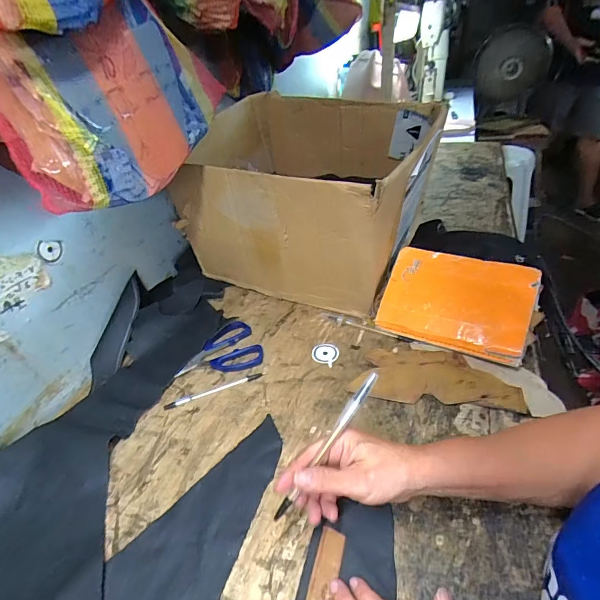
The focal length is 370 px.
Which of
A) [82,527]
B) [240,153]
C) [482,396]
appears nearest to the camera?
[82,527]

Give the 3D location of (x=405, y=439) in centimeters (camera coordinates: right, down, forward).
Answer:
(12.4, 16.3, 43.8)

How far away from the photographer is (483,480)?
12.58 inches

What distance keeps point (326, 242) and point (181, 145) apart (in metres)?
0.224

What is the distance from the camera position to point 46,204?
1.094 feet

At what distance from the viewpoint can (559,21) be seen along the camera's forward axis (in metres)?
1.719

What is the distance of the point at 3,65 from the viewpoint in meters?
0.287

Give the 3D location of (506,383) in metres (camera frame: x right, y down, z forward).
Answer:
(0.259, 0.105, 0.471)

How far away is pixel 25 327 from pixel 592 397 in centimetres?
149.6

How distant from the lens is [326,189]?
1.540 feet

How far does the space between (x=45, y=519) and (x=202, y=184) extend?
45.3 cm

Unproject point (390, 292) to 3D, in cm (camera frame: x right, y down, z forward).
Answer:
(14.3, -1.2, 58.7)

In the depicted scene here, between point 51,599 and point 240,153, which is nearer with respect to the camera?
point 51,599

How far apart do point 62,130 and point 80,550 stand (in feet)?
1.304

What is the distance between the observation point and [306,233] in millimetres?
534

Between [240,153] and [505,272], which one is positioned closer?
[505,272]

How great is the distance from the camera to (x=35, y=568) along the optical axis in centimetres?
35.2

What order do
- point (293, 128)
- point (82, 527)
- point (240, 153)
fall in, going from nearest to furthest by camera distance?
point (82, 527) < point (293, 128) < point (240, 153)

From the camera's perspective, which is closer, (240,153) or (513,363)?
(513,363)

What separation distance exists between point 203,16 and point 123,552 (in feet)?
2.135

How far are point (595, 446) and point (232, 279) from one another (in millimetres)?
560

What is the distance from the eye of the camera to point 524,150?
1.581 m

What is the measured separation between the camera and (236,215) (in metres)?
0.568
